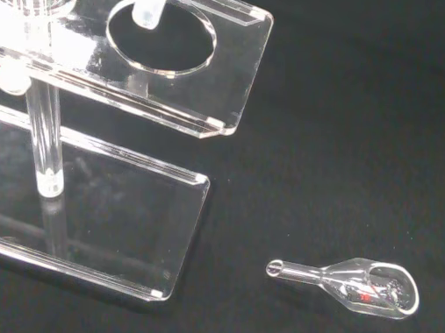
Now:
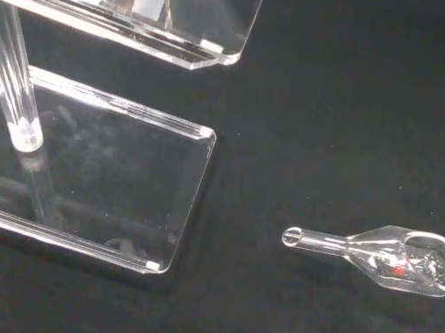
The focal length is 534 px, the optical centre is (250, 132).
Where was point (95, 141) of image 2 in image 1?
[107, 187]
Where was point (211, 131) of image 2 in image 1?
[205, 178]
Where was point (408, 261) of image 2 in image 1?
[373, 289]
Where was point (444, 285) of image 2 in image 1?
[404, 308]
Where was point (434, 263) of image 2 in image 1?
[395, 290]
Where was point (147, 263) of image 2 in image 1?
[152, 291]
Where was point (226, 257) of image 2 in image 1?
[218, 286]
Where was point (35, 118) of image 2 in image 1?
[60, 168]
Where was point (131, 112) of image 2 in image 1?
[137, 162]
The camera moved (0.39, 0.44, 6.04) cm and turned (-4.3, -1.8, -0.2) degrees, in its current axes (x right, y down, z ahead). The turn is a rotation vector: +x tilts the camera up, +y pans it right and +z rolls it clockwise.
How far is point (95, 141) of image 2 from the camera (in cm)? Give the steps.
In image 1: (107, 187)
Lens distortion: small
With the camera's turn undone = (107, 187) rotated by (4.3, 1.8, 0.2) degrees = (125, 146)
Parallax in x = 125 − 95 = 30 px
Pixels from centre = 125 − 250 = -125 px
Depth = (focal length × move right − pixels from centre × move ahead) ÷ parallax = (534 × 0.39 − (-125) × 6.04) ÷ 30 = (208.26 − (-755)) ÷ 30 = 963.26 ÷ 30 = 32.1 cm
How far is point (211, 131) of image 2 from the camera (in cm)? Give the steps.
In image 1: (205, 178)
Lens distortion: small
With the camera's turn undone = (205, 178) rotated by (4.3, 1.8, 0.2) degrees = (222, 138)
Parallax in x = 222 − 211 = 11 px
Pixels from centre = 222 − 250 = -28 px
Depth = (focal length × move right − pixels from centre × move ahead) ÷ parallax = (534 × 0.39 − (-28) × 6.04) ÷ 11 = (208.26 − (-169.12)) ÷ 11 = 377.38 ÷ 11 = 34.3 cm
